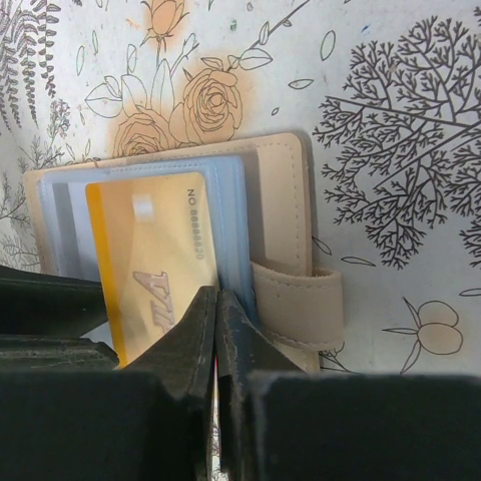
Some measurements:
If we only count the gripper's forward direction, how far is the gold credit card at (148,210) from the fingertips, in cm? Round it. Write numbers in words.
Answer: Three centimetres.
From fingertips to the tan strap at (299,300), what's the distance, in cm? Round it. Write numbers in words.
Answer: Three centimetres.
Gripper aimed at the gold credit card, within 4.6 centimetres?
Answer: Yes.
